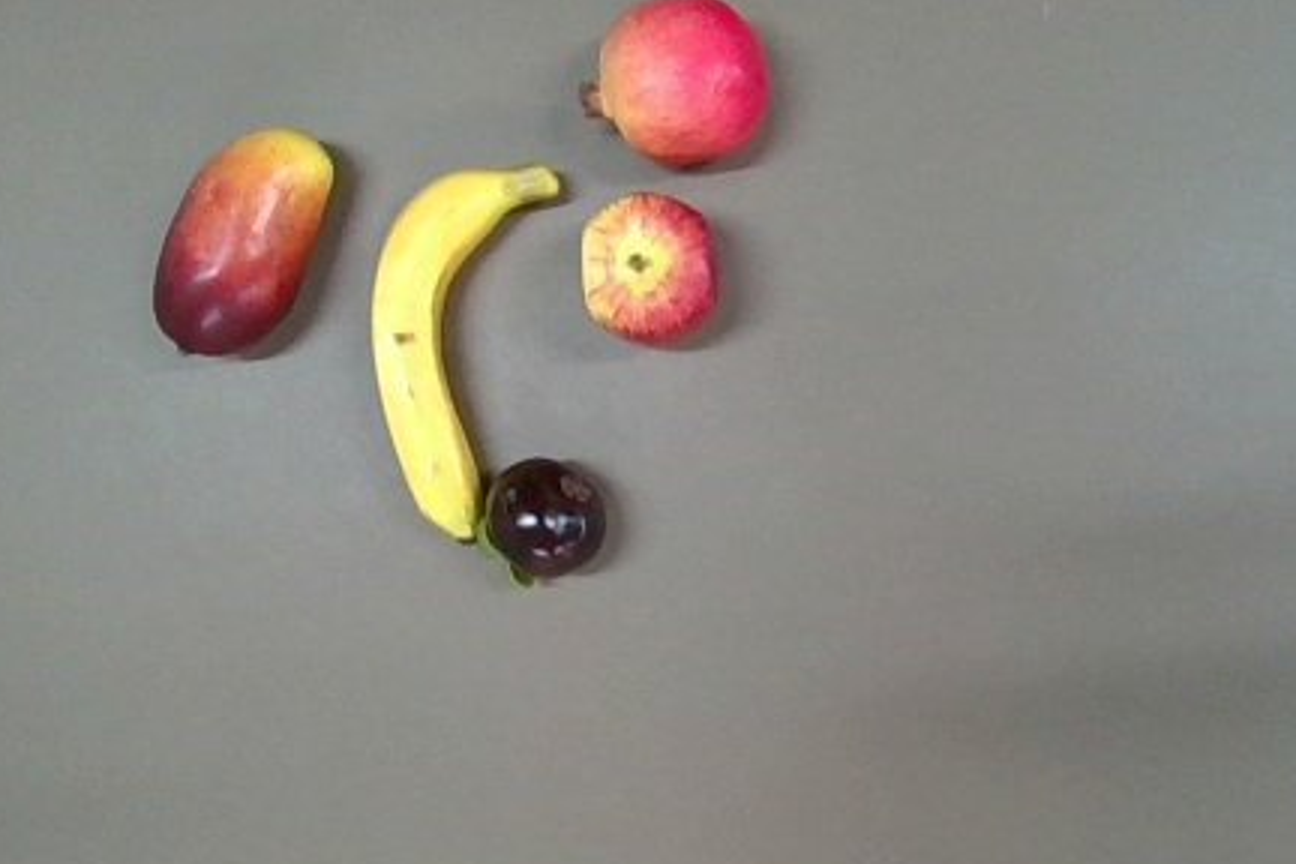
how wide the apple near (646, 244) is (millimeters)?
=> 61 mm
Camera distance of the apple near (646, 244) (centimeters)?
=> 53.3 cm
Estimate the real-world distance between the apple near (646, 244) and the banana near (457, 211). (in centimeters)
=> 10.3 cm
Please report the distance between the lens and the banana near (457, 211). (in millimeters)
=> 567 mm
